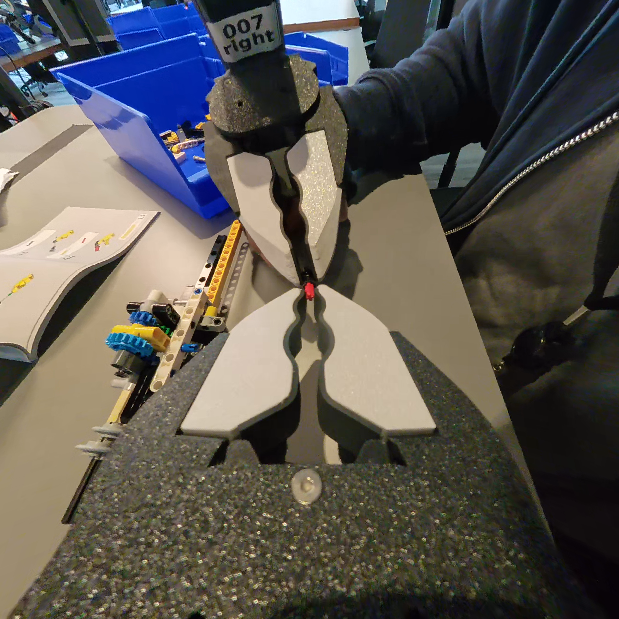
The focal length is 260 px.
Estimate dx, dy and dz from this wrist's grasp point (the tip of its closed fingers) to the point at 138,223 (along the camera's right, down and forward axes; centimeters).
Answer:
(-19.2, -8.7, 14.8)

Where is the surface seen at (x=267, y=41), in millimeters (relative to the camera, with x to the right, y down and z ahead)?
(-26, -165, 160)

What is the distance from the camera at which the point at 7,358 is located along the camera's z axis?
197 millimetres

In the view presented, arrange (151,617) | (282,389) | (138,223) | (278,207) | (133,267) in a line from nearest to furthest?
(151,617)
(282,389)
(278,207)
(133,267)
(138,223)

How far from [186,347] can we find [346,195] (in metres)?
0.15

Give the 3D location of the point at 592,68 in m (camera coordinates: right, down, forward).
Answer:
(0.170, -0.145, 0.156)

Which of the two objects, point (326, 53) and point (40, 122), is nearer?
point (326, 53)

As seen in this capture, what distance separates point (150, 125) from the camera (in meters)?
0.20

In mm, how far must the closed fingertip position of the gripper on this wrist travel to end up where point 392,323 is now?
85

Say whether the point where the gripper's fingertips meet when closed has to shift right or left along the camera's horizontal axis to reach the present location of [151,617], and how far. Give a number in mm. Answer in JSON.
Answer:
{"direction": "left", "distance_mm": 21}

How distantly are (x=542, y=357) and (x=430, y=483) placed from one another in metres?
0.18

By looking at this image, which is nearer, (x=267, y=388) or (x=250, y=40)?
(x=267, y=388)

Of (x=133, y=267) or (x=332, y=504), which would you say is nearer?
(x=332, y=504)

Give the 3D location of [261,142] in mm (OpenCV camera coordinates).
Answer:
(-32, -110, 171)

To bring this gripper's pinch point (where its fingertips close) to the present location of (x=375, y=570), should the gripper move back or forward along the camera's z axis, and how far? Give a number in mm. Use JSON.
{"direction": "back", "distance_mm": 104}

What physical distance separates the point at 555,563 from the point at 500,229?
0.23 metres

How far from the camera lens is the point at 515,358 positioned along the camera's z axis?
0.615 feet

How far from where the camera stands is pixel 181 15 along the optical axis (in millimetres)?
696

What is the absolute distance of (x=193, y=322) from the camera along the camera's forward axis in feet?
0.55

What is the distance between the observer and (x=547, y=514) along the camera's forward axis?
0.17 meters

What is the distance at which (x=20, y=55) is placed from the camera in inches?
58.59

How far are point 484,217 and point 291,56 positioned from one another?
0.20 metres

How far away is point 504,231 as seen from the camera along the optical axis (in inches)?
8.26

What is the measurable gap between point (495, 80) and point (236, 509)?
37.7 cm

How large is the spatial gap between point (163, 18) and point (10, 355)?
97.0 cm

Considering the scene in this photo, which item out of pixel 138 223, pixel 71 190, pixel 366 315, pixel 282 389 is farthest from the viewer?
pixel 71 190

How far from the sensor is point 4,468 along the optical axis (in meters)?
0.16
